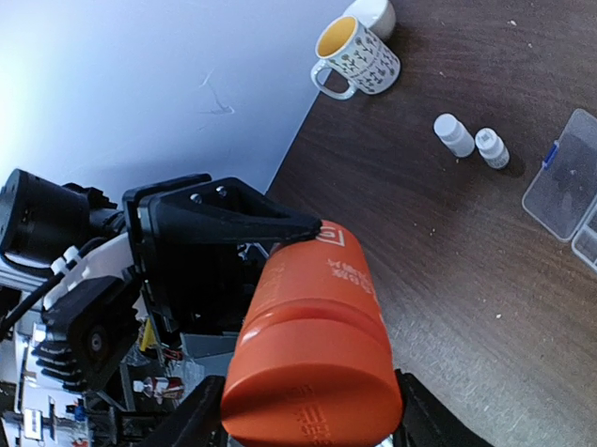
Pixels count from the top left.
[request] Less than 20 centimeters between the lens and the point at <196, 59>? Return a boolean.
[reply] False
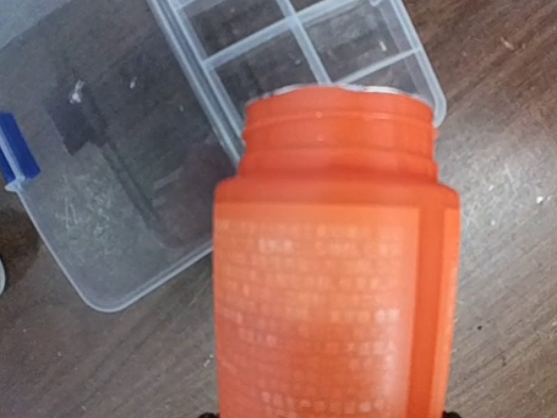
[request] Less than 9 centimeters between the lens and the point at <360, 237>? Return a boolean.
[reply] True
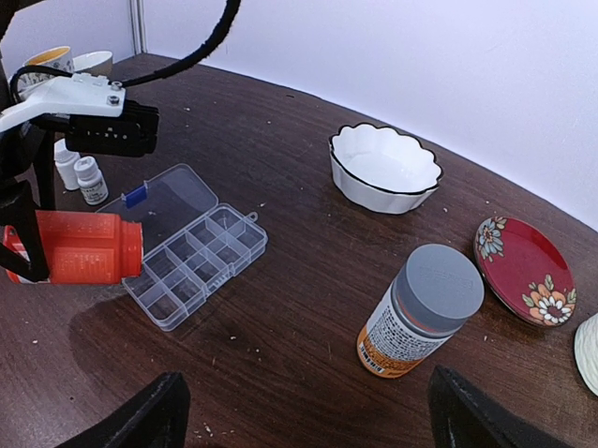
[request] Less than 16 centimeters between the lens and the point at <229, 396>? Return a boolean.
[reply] False
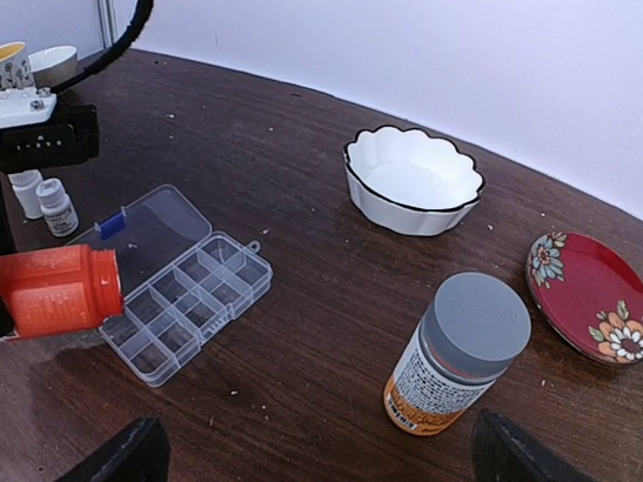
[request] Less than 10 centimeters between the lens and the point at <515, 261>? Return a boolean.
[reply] False
